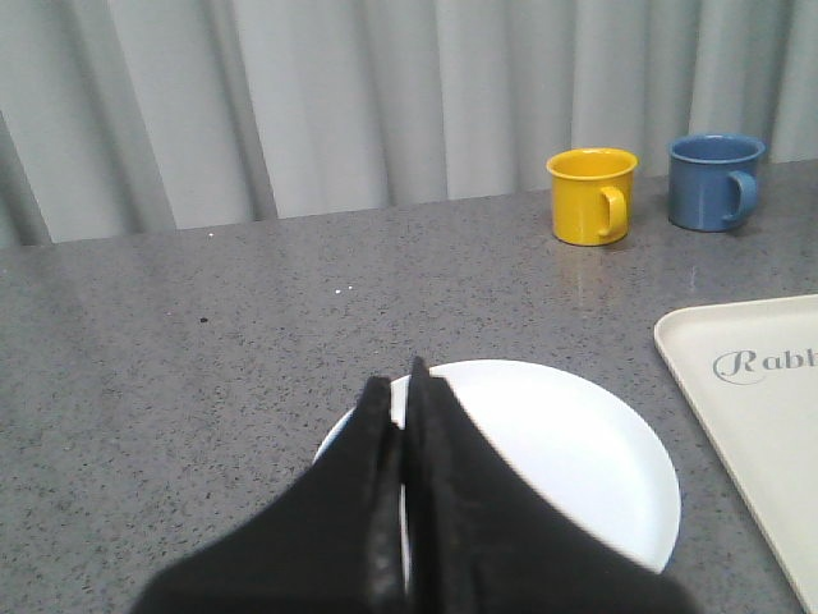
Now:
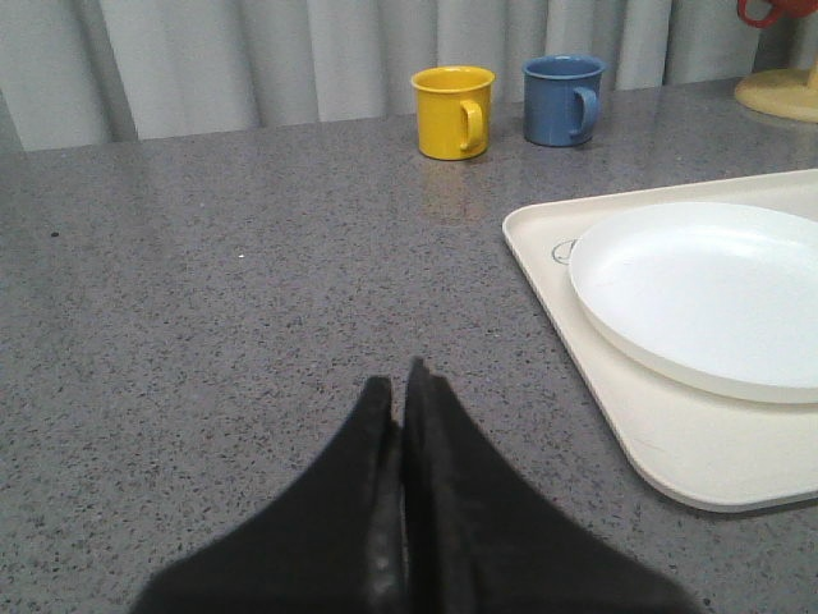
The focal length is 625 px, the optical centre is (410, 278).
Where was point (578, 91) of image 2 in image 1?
[733, 175]
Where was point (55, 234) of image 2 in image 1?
[204, 320]
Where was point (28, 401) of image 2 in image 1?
[178, 506]
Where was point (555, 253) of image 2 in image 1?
[717, 368]
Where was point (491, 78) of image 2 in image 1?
[634, 163]
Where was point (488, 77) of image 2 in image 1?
[631, 161]
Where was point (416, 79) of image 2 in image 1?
[551, 164]
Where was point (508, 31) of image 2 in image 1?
[648, 105]
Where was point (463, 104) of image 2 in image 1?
[603, 190]
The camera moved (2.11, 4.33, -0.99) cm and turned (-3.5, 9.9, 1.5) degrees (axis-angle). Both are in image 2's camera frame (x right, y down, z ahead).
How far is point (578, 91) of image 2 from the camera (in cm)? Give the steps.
In image 1: (733, 175)
Lens distortion: small
Corrected for the turn = (733, 175) rotated by (3.5, -9.9, -1.5) degrees = (606, 137)
Disparity in y = 137 − 91 = 46 px
Pixels from centre = 137 − 278 = -141 px
Depth = (focal length × move down − pixels from centre × move ahead) ÷ disparity = (625 × 4.33 − (-141) × (-0.99)) ÷ 46 = (2706.25 − 139.59) ÷ 46 = 2566.66 ÷ 46 = 55.8 cm
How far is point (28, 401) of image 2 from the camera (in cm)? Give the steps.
In image 1: (178, 506)
Lens distortion: small
Corrected for the turn = (178, 506) rotated by (3.5, -9.9, -1.5) degrees = (58, 488)
Disparity in y = 488 − 401 = 87 px
Pixels from centre = 488 − 278 = 210 px
Depth = (focal length × move down − pixels from centre × move ahead) ÷ disparity = (625 × 4.33 − 210 × (-0.99)) ÷ 87 = (2706.25 − (-207.9)) ÷ 87 = 2914.15 ÷ 87 = 33.5 cm
